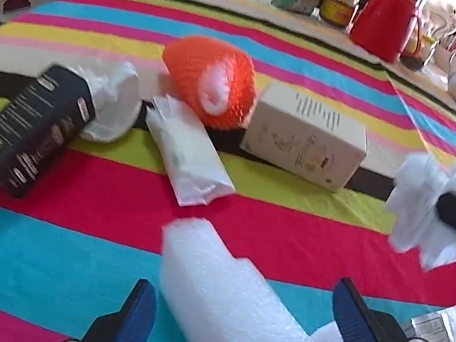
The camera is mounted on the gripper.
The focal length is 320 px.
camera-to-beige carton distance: 25 cm.
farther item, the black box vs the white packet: The white packet.
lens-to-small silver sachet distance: 20 cm.
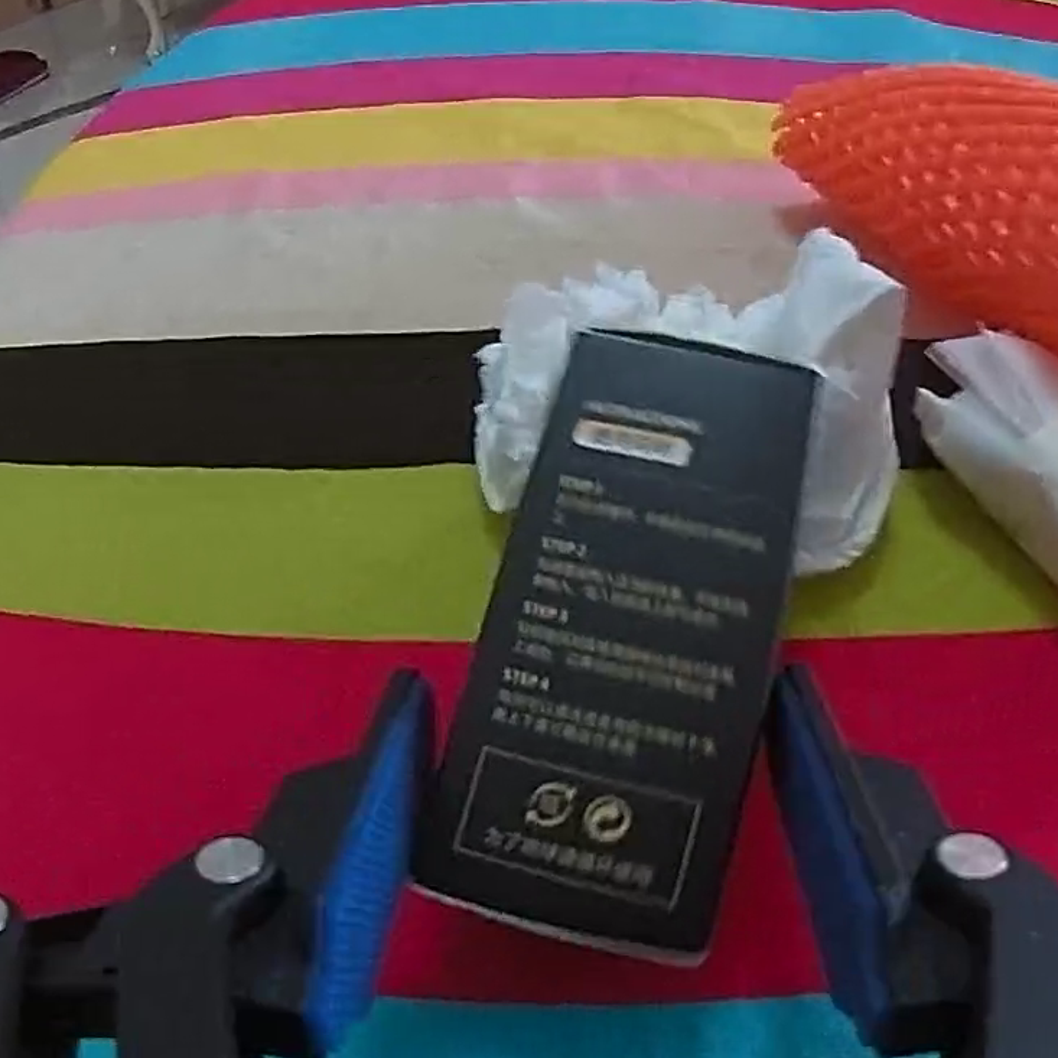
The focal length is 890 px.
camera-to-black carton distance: 11 cm.
